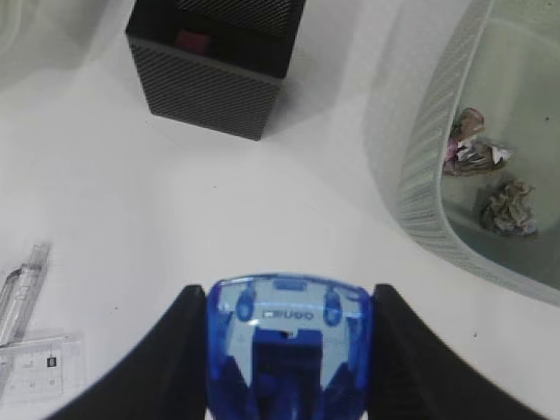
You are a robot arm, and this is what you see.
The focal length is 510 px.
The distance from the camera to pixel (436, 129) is 26 centimeters.
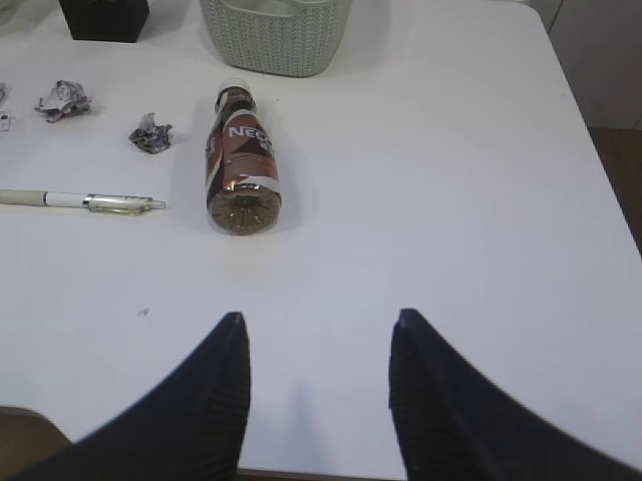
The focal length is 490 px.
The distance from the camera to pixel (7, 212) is 41 centimeters.
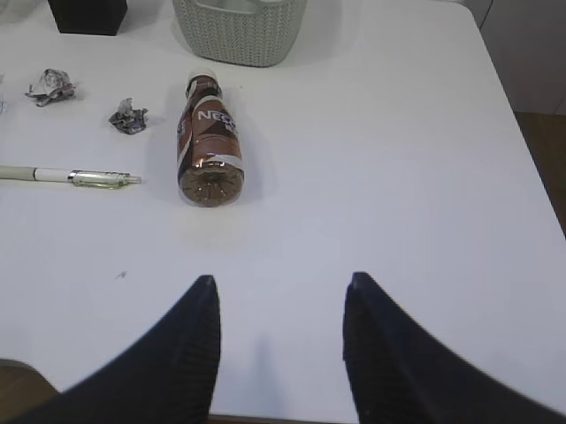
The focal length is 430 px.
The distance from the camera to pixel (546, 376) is 33 centimeters.
